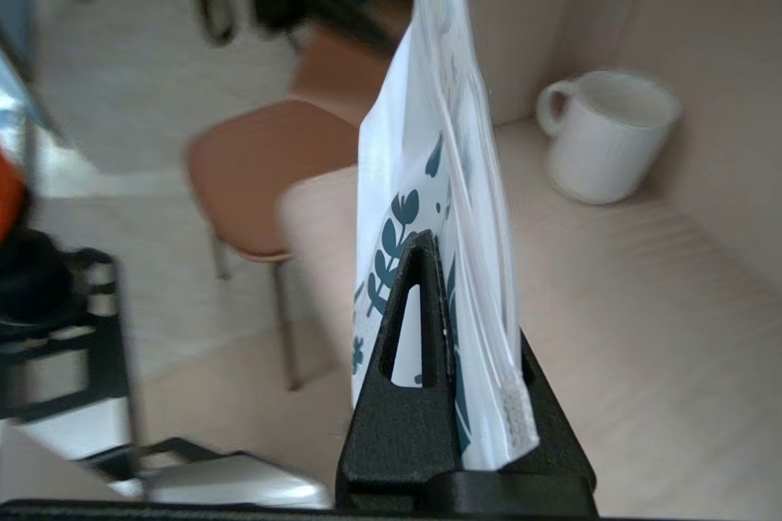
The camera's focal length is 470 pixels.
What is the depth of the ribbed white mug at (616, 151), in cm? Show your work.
Physical span ≈ 12.0 cm
Opposite edges: (600, 71), (626, 197)
Apparent span = √((626 - 600)² + (197 - 71)²) = 129 px
Distance = focal length · physical span / apparent span = 470 · 12.0 / 129 = 43.7 cm
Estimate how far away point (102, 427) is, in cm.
44.1
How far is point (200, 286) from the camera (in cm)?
130.1
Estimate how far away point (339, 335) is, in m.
0.373
